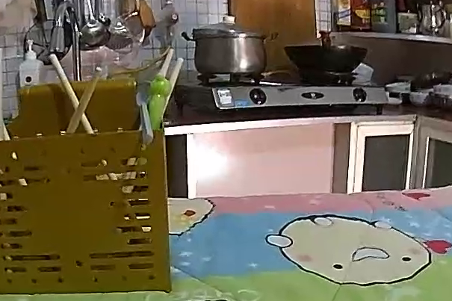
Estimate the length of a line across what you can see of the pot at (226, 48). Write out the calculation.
Actual size: about 22.7 cm
Opposite edges: (195, 46), (264, 44)
Apparent size = sqrt((264 - 195)^2 + (46 - 44)^2) = 69 px
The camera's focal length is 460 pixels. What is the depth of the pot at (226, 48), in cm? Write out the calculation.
Depth = focal length * actual size / apparent size = 460 * 22.7 / 69 = 151.3 cm
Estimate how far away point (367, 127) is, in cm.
146.2
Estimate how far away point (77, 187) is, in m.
0.343
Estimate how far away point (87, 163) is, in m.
0.339
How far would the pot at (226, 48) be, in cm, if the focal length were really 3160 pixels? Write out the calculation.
Depth = focal length * actual size / apparent size = 3160 * 22.7 / 69 = 1039.6 cm
